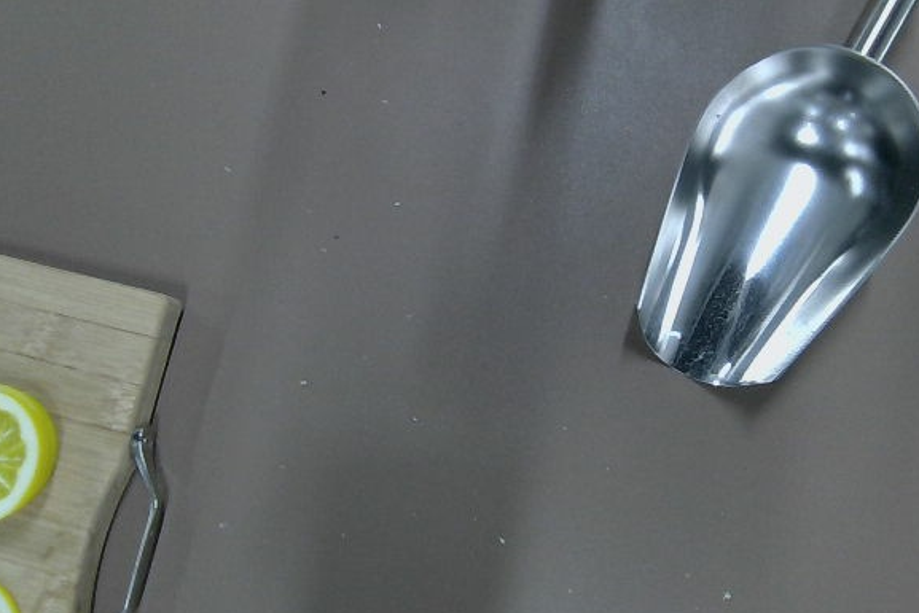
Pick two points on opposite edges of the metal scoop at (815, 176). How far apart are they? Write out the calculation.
True size ≈ 9.7 cm
Opposite edges: (695, 129), (913, 216)
Size in the image = √((913 − 695)² + (216 − 129)²) = 235 px
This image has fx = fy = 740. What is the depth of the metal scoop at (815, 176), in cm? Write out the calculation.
Distance from the camera = focal length × true size ÷ size in the image = 740 × 9.7 ÷ 235 = 30.5 cm
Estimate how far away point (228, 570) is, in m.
0.339
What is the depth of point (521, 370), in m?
0.343
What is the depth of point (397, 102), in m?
0.360
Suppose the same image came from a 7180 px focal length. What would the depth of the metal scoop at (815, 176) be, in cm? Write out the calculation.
Distance from the camera = focal length × true size ÷ size in the image = 7180 × 9.7 ÷ 235 = 296.4 cm
